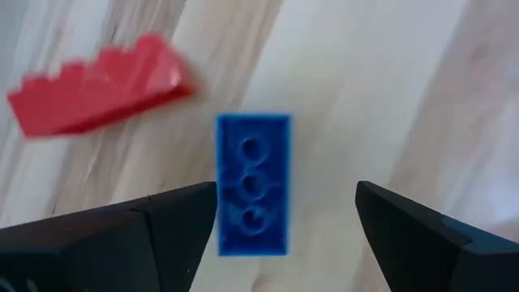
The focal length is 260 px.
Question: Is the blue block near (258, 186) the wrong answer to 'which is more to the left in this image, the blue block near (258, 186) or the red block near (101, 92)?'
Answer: yes

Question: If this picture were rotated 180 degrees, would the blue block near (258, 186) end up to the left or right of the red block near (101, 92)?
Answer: left

